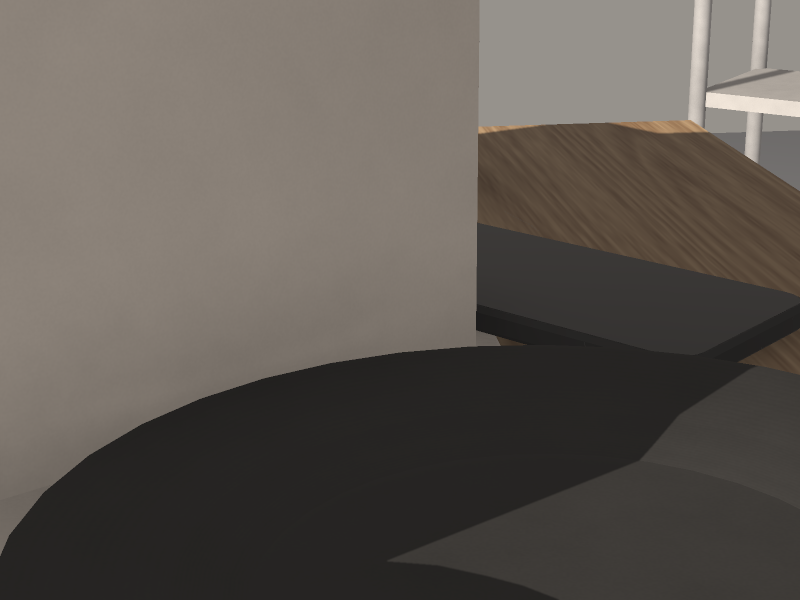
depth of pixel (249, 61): 350 millimeters
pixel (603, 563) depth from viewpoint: 299 millimeters
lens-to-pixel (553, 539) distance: 308 millimeters
